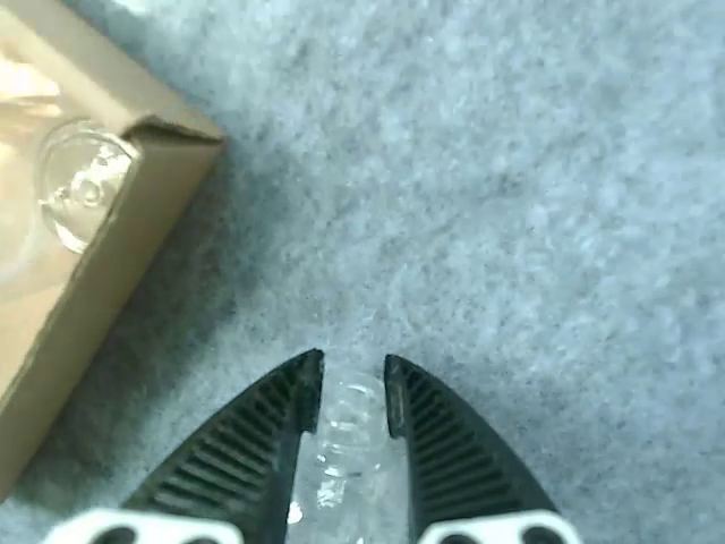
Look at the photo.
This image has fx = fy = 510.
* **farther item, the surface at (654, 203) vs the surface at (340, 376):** The surface at (340, 376).
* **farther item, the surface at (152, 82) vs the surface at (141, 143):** The surface at (152, 82).
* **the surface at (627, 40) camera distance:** 0.11 metres.
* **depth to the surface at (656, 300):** 0.12 metres.
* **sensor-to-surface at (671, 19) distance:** 0.11 metres.
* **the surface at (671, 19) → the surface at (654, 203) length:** 0.04 metres.
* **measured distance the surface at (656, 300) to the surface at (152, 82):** 0.13 metres.
